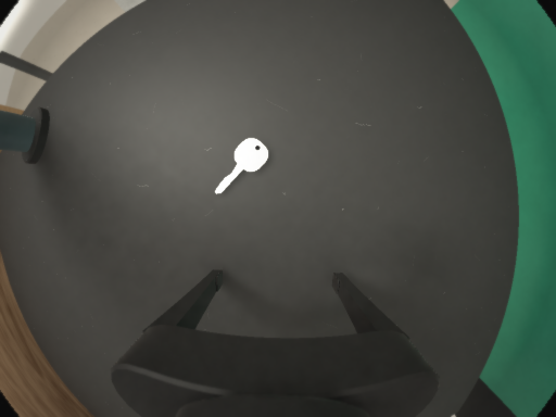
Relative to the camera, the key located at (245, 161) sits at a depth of 150 mm.
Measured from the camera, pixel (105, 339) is 173 mm away.
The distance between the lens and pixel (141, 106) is 149 mm.
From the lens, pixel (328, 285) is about 161 mm away.
